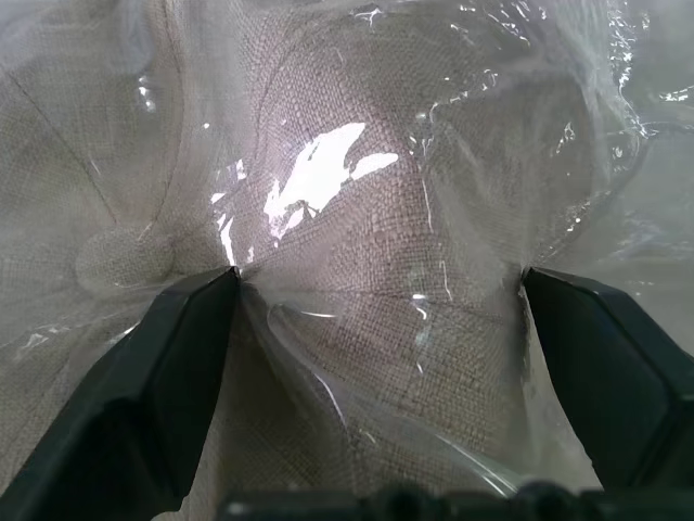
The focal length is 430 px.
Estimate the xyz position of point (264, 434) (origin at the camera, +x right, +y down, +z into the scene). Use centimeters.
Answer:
(-1.7, 3.5, 8.6)

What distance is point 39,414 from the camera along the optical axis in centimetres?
8.5

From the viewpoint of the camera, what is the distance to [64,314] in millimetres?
94

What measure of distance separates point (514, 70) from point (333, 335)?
0.256 feet

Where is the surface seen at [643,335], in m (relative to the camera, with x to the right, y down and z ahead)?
(0.048, 0.012, 0.067)

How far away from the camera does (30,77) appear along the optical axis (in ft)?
0.342

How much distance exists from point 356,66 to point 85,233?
7.5 centimetres

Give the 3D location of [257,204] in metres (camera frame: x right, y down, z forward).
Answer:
(-0.020, -0.013, 0.098)

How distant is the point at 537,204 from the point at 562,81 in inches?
1.32

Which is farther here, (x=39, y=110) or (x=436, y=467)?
(x=39, y=110)

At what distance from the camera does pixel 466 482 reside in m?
0.072

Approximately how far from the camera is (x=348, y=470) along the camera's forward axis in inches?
2.99

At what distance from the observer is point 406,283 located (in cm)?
8.0

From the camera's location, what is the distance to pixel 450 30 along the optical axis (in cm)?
9.6

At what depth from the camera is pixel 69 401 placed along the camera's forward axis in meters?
0.059

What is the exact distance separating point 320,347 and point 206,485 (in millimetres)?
35

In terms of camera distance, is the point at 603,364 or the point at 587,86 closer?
the point at 603,364

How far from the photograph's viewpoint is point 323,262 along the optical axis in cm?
8.7

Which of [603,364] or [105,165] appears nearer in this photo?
[603,364]

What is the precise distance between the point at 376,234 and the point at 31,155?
0.286 feet

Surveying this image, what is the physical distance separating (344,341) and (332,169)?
1.36 inches
